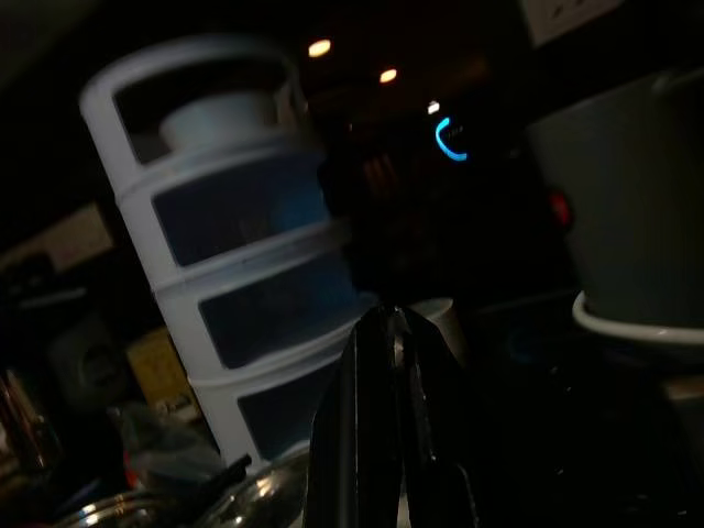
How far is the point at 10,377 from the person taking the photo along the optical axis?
0.589m

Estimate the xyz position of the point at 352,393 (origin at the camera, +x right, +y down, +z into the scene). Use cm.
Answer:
(0.0, 2.4, 7.5)

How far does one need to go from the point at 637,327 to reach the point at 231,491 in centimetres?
34.9

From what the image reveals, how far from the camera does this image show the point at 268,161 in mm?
443

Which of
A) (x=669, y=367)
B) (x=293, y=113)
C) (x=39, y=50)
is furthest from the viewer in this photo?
(x=39, y=50)

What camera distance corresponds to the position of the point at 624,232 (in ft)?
1.240

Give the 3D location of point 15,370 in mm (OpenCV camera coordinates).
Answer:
(-448, 160, 586)

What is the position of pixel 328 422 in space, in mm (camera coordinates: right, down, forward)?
(-4, 29, 74)

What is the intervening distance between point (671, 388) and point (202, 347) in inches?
17.08

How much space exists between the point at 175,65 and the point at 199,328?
9.93 inches

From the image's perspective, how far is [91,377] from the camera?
2.094 ft

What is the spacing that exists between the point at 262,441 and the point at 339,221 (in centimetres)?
24.2

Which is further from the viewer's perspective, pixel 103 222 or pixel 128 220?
pixel 103 222

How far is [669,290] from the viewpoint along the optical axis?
37.4 cm

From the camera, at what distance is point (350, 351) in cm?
8.4

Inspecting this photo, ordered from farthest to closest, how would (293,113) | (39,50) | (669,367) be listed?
(39,50) → (293,113) → (669,367)

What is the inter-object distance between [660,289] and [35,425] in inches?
30.32

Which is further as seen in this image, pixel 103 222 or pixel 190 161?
pixel 103 222

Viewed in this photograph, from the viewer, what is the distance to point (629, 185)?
0.368 meters

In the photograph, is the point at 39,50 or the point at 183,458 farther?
the point at 39,50

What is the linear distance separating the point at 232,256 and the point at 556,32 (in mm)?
416

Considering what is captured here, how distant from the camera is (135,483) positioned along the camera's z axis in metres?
0.486

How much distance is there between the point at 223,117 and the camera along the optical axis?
45.0 cm
